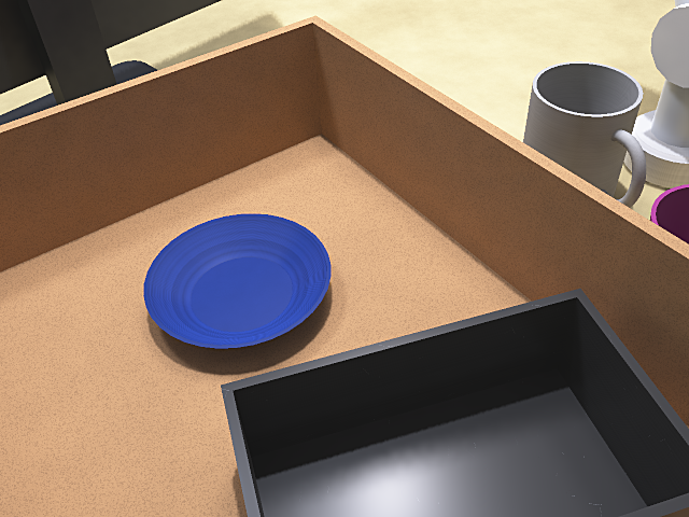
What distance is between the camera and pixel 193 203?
0.619m

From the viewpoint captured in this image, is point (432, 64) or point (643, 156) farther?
point (432, 64)

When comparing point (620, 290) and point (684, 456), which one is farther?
point (620, 290)

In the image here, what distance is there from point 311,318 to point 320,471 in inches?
5.00

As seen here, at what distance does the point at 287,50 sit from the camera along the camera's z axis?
0.609 metres

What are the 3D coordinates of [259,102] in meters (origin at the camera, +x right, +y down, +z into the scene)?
(-0.077, -0.142, 0.623)

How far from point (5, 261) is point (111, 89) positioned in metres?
0.167

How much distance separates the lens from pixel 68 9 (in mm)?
612

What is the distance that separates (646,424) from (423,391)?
0.131m

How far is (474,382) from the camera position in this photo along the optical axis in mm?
448

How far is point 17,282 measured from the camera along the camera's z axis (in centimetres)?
55.6

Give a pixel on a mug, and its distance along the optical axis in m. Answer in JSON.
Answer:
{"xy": [588, 135], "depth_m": 0.522}

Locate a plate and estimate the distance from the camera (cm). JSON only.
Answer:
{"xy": [237, 280], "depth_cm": 54.0}

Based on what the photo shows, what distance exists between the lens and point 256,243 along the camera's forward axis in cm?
56.1

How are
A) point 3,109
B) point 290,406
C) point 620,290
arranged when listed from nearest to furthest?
point 290,406 < point 620,290 < point 3,109

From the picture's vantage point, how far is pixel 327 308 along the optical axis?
1.706 ft

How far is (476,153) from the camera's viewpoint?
1.621ft

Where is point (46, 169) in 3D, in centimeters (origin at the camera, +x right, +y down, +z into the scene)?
(-23.4, -7.0, 53.9)

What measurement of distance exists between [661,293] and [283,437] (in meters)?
0.244
